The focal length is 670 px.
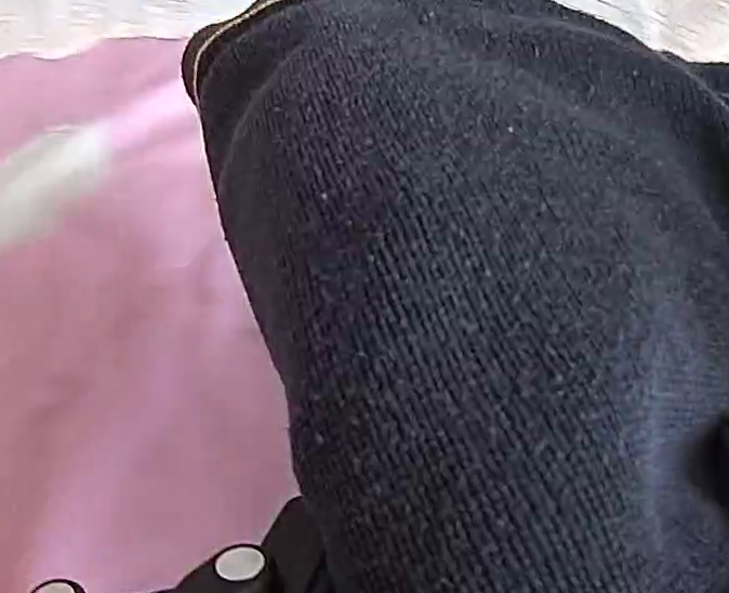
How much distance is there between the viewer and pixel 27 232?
0.407 m

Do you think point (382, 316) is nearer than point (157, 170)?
Yes

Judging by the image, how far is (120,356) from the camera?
1.109ft

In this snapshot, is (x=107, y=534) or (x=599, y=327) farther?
(x=107, y=534)

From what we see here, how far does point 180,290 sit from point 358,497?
1.022ft

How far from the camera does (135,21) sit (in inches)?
25.17

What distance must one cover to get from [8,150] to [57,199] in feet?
0.389

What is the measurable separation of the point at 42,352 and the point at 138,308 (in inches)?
2.46

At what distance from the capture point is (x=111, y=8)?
25.06 inches

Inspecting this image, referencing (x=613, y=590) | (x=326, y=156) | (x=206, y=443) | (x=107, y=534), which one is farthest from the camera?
(x=206, y=443)

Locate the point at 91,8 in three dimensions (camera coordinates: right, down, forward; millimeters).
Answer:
(-319, -298, 637)

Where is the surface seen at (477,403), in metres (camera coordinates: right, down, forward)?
(0.013, 0.013, 0.079)

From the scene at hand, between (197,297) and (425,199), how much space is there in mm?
300

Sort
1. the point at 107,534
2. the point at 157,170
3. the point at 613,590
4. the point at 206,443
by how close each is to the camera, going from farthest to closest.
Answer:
the point at 157,170 → the point at 206,443 → the point at 107,534 → the point at 613,590

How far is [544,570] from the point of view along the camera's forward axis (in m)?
0.069

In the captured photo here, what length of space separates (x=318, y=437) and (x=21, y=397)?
297 millimetres

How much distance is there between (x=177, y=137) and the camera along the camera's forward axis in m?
0.482

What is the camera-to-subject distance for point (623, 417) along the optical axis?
7.7cm

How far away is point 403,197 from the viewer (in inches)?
3.47

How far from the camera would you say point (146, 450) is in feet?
0.977

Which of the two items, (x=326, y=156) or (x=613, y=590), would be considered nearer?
(x=613, y=590)

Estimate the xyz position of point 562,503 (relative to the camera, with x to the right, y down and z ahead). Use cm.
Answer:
(2.2, 2.4, 7.2)
